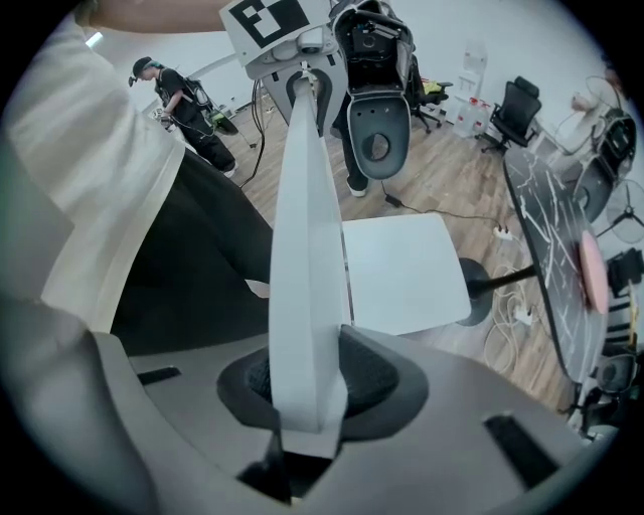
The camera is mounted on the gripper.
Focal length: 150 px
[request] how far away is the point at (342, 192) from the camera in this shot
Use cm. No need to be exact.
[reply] 113 cm from the camera.
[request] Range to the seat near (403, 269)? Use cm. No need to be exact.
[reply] Roughly 44 cm from the viewpoint.
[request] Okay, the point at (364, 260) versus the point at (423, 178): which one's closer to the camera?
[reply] The point at (364, 260) sits closer.
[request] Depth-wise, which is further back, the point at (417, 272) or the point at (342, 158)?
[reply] I'd go with the point at (342, 158).
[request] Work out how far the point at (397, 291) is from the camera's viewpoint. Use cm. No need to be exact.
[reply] Maybe 42 cm.
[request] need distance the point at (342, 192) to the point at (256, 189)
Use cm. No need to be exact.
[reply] That's roughly 85 cm.
